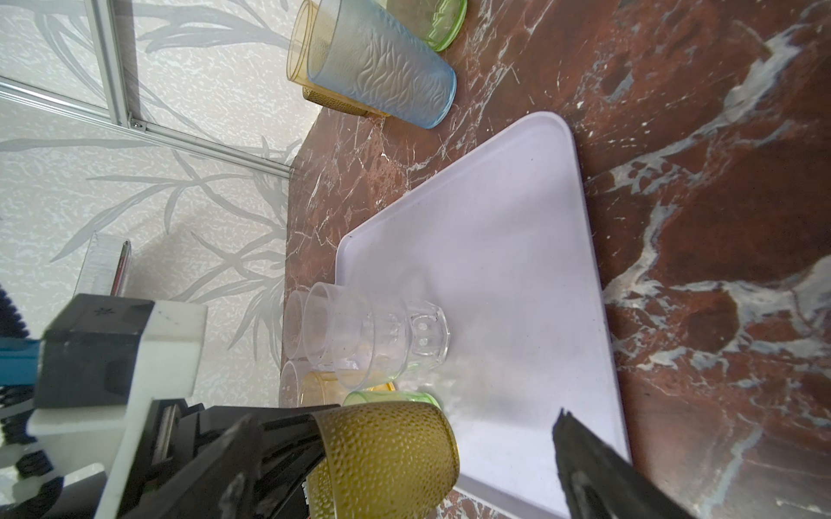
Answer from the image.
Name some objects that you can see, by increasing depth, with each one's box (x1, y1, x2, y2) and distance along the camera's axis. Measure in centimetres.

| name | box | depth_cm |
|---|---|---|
| light purple tray | [336, 112, 629, 519] | 24.9 |
| clear plastic cup | [306, 0, 457, 128] | 25.0 |

